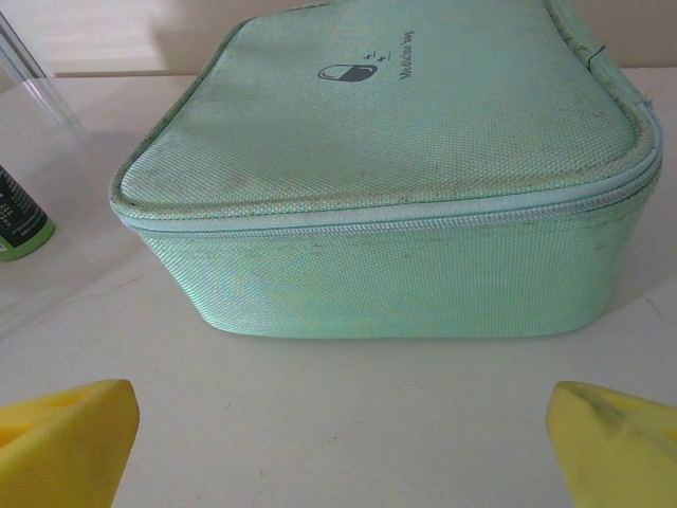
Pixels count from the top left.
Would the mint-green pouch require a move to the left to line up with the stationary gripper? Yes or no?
Yes
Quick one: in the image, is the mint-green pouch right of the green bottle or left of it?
right
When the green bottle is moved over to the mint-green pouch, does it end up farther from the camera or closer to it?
closer
